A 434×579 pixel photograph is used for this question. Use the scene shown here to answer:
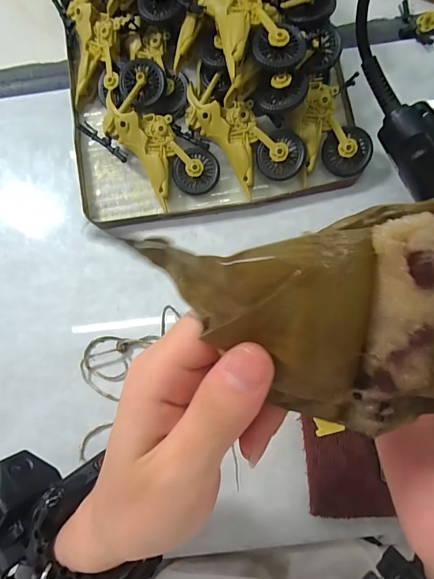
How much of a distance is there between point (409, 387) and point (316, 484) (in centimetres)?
18.4

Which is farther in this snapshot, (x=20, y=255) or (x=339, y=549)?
(x=20, y=255)

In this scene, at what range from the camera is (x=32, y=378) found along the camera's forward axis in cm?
28.0

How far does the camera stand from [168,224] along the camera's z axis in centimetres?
29.9

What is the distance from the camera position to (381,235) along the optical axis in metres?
0.10

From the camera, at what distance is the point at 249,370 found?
4.10 inches

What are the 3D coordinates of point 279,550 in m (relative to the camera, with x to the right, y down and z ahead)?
(0.048, 0.202, 0.267)

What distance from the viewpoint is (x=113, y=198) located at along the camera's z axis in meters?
0.30

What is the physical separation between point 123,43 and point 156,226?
0.16 metres

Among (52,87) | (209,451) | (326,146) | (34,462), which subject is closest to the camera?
(209,451)

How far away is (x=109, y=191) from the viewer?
299 millimetres

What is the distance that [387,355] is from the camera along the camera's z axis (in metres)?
0.11

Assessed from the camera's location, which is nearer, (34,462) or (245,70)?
(34,462)

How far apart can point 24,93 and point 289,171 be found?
264mm

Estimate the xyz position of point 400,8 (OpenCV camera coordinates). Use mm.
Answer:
(167, -255, 312)

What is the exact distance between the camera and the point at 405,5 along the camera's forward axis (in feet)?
1.01

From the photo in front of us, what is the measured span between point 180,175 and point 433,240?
228 mm

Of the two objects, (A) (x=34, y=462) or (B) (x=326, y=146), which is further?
(B) (x=326, y=146)

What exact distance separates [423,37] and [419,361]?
0.34 meters

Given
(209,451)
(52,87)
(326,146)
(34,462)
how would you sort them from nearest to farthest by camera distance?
(209,451) → (34,462) → (326,146) → (52,87)

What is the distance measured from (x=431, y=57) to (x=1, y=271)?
16.61 inches

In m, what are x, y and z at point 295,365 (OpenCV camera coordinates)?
(0.025, 0.024, 0.109)

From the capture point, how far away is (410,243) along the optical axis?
0.307 feet
